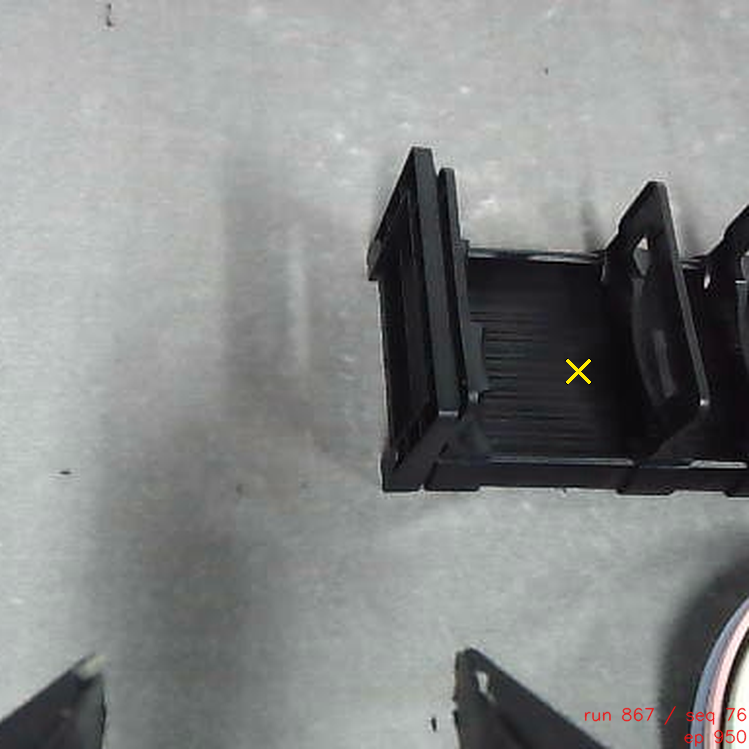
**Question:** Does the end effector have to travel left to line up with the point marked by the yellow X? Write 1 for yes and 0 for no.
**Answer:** 0

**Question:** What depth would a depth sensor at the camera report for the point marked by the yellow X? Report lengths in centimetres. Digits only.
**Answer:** 41.8

